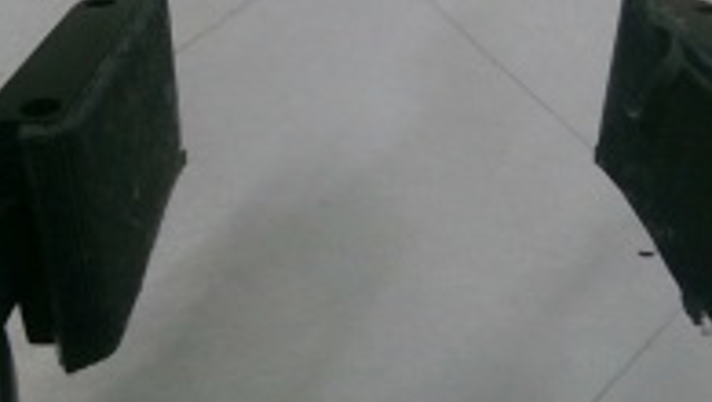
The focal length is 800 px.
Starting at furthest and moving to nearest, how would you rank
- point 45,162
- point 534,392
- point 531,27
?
1. point 531,27
2. point 534,392
3. point 45,162

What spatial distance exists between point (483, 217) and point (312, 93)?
0.038 meters

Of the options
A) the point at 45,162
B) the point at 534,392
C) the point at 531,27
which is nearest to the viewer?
the point at 45,162

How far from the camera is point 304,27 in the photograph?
5.81 inches

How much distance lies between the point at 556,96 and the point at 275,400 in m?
0.072

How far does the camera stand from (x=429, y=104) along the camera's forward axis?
14.3 centimetres

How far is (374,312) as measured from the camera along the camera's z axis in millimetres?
130

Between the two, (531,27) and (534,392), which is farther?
(531,27)

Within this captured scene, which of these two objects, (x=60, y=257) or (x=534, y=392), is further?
(x=534, y=392)

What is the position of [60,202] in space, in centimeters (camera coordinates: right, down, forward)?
(-3.0, 0.0, 8.0)

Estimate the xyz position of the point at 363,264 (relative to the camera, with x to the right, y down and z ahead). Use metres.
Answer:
(0.001, 0.010, 0.132)

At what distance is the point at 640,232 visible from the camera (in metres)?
0.136

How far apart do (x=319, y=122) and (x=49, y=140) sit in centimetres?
6.9

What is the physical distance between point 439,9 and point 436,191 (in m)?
0.037

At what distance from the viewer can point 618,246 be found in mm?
135

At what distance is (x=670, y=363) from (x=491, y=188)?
3.9cm

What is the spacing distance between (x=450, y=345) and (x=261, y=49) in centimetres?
6.3

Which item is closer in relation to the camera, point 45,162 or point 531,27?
point 45,162

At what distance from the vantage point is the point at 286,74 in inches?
5.67

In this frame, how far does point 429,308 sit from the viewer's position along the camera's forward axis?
0.428 ft

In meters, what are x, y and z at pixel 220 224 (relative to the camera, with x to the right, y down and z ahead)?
(-0.023, 0.004, 0.134)

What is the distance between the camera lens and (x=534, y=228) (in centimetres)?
13.6

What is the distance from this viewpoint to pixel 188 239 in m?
0.133
